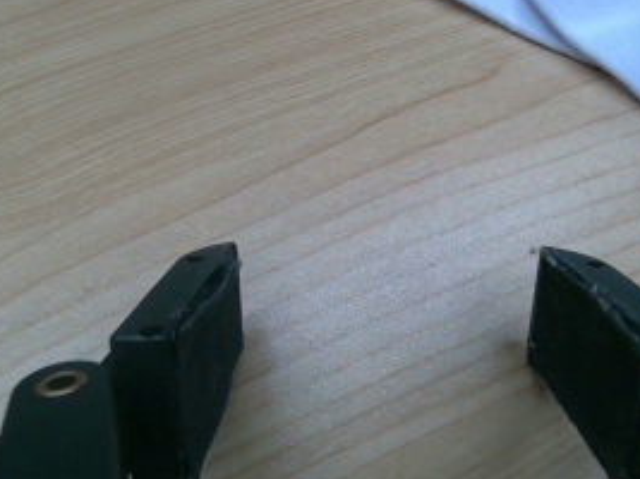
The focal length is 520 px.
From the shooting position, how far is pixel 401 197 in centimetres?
12.6

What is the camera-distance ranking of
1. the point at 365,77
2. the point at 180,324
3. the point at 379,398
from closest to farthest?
the point at 180,324
the point at 379,398
the point at 365,77

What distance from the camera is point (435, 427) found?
97 mm

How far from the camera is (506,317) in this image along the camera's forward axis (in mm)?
109

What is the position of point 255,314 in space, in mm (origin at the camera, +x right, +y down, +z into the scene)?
(-14, 16, 111)

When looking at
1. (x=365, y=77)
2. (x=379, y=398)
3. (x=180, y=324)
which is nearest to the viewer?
(x=180, y=324)

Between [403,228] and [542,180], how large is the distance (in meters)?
0.038

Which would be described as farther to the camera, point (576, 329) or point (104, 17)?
point (104, 17)

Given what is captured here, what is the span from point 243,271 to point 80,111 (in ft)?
0.228

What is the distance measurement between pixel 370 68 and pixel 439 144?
1.33 inches

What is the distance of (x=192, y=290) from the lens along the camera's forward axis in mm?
75

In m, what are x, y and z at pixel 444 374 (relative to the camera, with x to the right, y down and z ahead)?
(0.025, 0.027, 0.103)

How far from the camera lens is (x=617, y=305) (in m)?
0.068

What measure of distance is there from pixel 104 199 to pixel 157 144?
0.020m

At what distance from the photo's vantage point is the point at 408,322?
109mm

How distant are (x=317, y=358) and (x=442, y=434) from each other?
2.8 centimetres

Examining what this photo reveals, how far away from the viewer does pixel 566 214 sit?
122 millimetres

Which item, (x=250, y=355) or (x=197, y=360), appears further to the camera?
(x=250, y=355)

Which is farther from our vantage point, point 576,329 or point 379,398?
point 379,398

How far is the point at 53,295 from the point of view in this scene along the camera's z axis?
11.5 centimetres

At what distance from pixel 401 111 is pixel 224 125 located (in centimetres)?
4.8

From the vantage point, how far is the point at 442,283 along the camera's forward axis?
0.113 meters

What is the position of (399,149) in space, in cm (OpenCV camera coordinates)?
(2.0, -2.3, 13.4)
